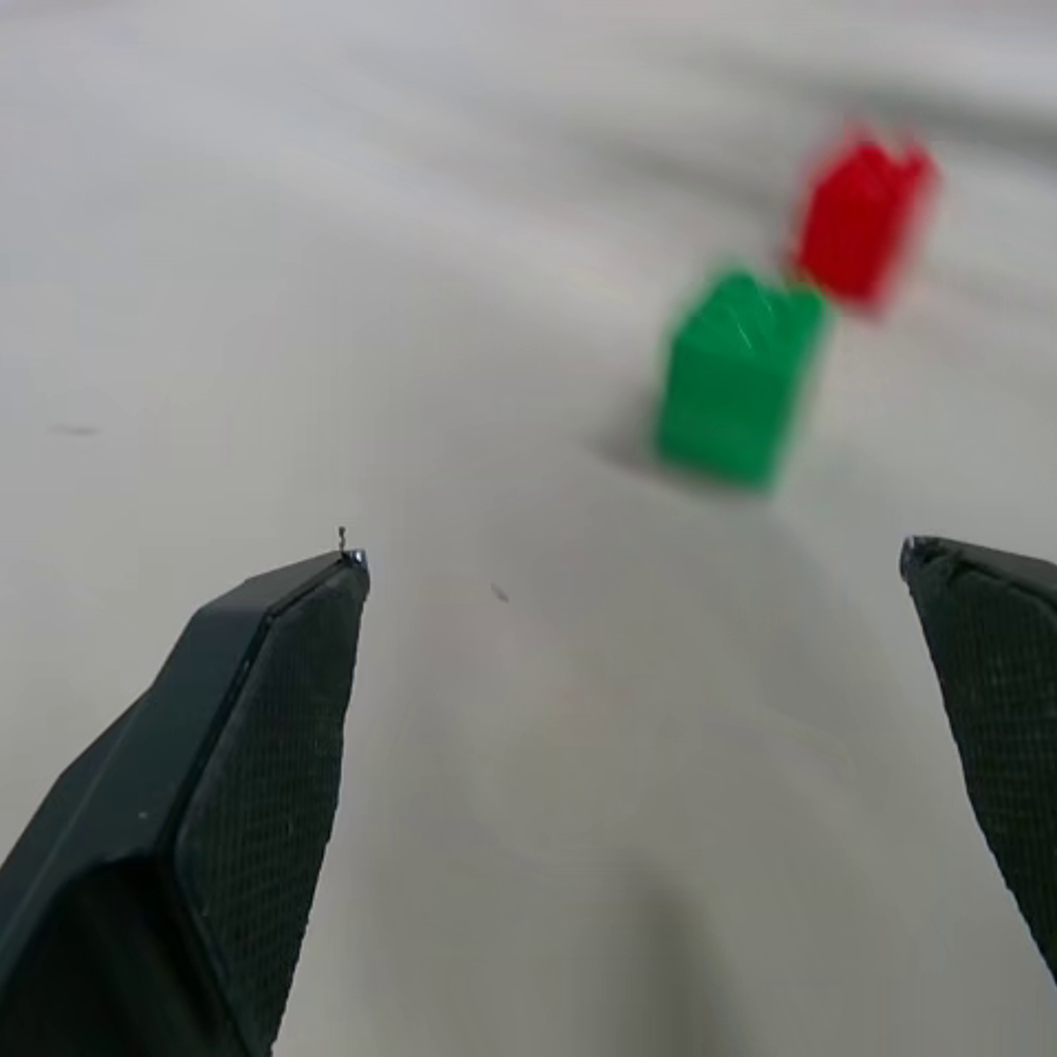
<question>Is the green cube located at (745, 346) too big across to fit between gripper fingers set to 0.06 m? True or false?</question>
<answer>False</answer>
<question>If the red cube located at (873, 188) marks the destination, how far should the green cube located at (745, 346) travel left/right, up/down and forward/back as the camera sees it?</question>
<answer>Right by 0.049 m, up by 0.058 m, forward by 0.055 m</answer>
